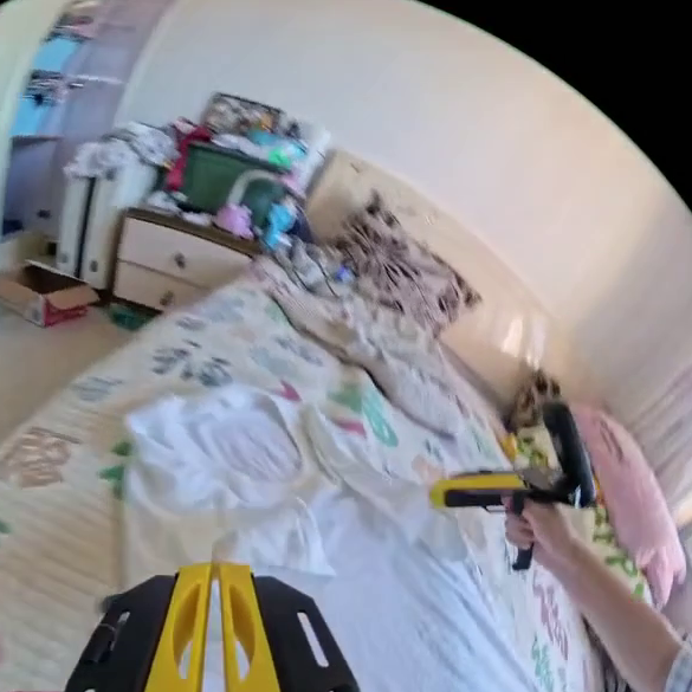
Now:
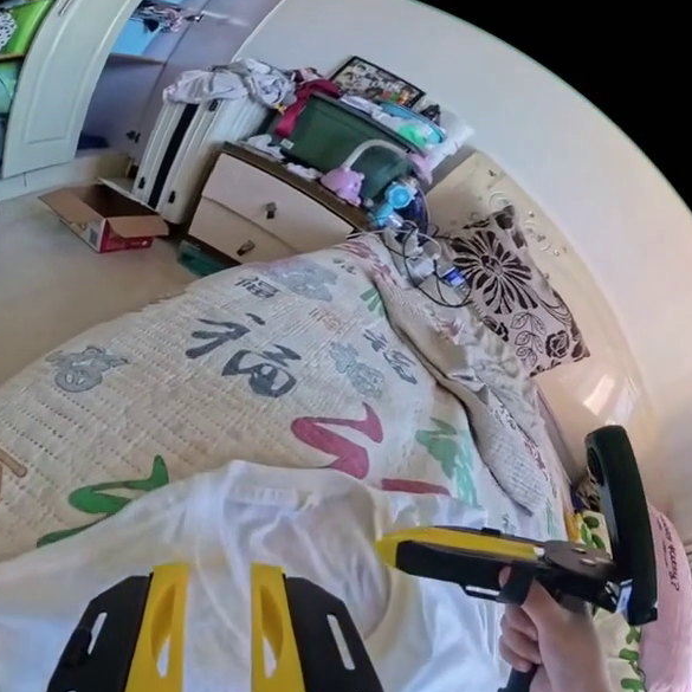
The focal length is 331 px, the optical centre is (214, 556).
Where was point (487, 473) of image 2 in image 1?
[399, 412]
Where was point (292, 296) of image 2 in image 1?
[212, 324]
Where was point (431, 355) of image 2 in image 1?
[329, 340]
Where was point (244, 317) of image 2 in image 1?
[182, 343]
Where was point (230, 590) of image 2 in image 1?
[220, 486]
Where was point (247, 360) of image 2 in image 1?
[194, 369]
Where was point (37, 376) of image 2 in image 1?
[64, 397]
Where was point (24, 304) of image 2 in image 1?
out of view
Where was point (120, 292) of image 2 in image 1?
[69, 357]
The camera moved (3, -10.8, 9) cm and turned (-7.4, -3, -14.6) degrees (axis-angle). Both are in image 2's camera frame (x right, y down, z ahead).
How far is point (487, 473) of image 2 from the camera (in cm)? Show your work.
Match in image 1: (399, 412)
Lens distortion: too large to triangulate
Depth by eye ≈ 37.6 cm
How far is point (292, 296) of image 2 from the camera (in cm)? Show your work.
Match in image 1: (212, 324)
Lens distortion: too large to triangulate
Depth by eye ≈ 30.2 cm
